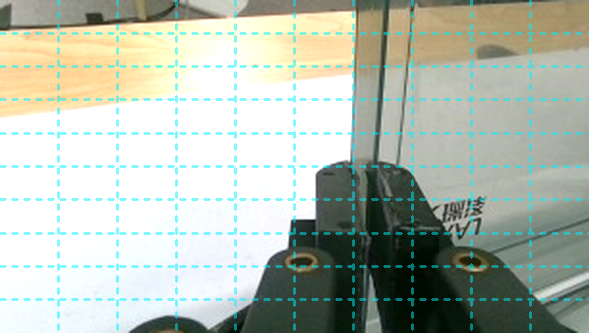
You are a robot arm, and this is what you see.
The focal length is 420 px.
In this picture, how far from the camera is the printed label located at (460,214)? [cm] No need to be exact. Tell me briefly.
The depth is 13 centimeters.
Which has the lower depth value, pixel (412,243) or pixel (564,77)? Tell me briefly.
pixel (412,243)
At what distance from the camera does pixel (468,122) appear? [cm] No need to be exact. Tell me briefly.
Maybe 12 centimeters.
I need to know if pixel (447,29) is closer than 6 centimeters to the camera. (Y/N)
N
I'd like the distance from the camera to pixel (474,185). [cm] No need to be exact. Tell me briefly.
13 centimeters, roughly.
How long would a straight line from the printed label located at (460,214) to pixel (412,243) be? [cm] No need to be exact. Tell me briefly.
They're about 7 centimeters apart.
